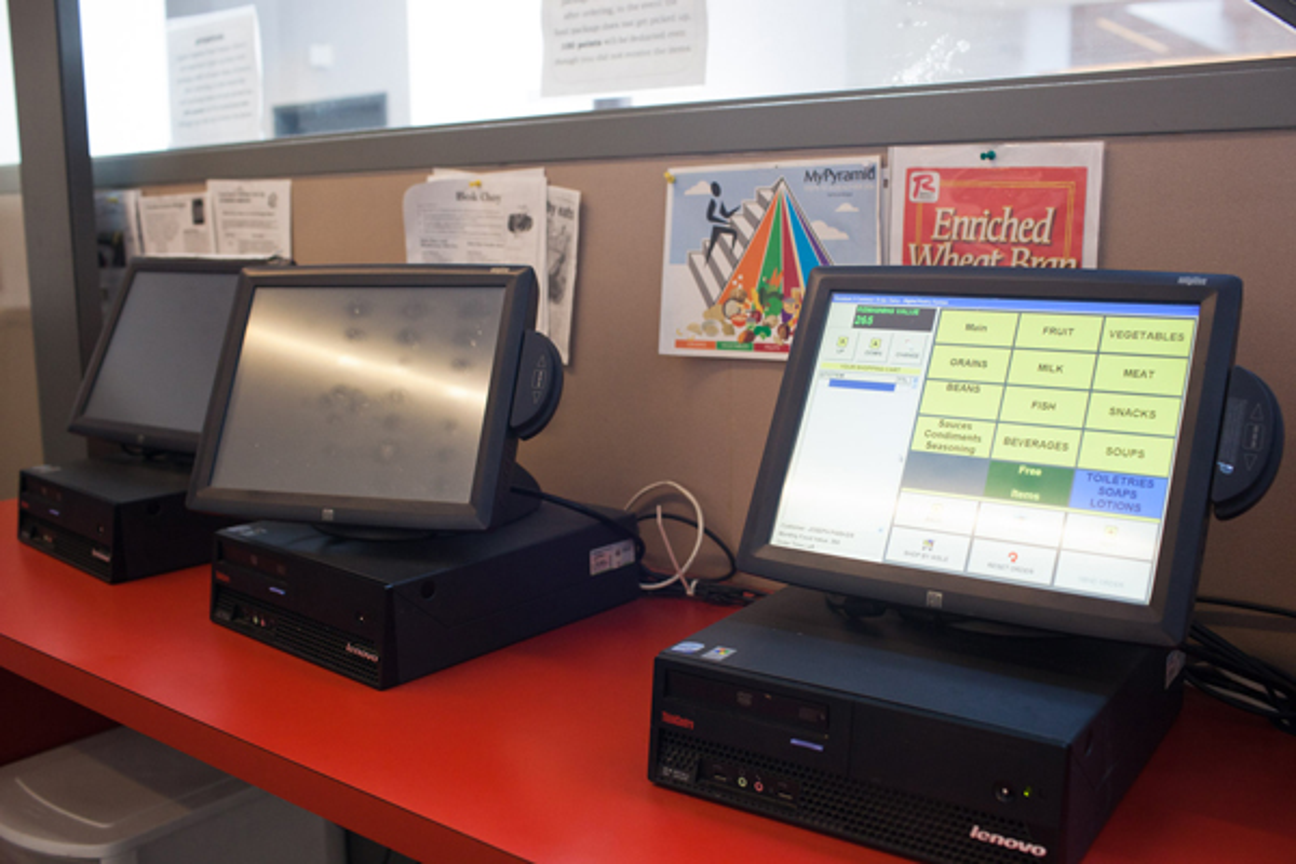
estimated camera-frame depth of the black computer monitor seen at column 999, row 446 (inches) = 36.5
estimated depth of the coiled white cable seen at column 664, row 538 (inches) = 53.4
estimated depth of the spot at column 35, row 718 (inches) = 57.4
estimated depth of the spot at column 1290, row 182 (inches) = 40.3
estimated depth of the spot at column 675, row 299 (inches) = 51.9
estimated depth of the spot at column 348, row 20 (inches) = 68.5
